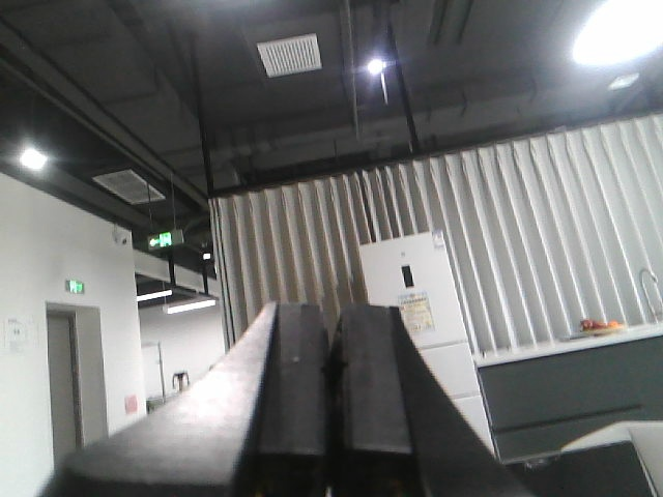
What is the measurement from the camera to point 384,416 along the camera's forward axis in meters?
0.075

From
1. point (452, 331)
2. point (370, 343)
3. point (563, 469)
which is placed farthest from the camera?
point (452, 331)

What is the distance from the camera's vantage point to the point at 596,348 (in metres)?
3.438

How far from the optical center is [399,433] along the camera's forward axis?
0.237ft

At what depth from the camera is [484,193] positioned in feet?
14.170

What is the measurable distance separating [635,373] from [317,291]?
235.4 cm

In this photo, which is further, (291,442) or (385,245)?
(385,245)

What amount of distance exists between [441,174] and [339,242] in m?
1.069

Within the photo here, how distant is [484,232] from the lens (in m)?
4.242

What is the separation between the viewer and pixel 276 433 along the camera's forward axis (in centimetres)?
7.4

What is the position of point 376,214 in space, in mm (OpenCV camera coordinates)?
(384, -92, 4398)

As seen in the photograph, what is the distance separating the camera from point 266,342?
0.298 feet

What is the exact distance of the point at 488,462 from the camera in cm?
6.8

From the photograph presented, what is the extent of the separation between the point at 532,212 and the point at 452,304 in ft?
4.433

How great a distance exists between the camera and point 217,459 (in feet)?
0.210

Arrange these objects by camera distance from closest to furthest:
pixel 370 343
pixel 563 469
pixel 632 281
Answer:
pixel 370 343 → pixel 563 469 → pixel 632 281

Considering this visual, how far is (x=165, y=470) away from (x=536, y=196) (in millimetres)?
4527

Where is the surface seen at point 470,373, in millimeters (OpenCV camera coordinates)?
(897, 958, 3306)

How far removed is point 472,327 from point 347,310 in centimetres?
422.0

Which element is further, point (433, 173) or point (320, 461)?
point (433, 173)

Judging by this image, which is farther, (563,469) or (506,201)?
(506,201)

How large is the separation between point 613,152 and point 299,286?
9.299 ft

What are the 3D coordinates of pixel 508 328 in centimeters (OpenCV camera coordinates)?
(139.7, 82.1, 405.8)
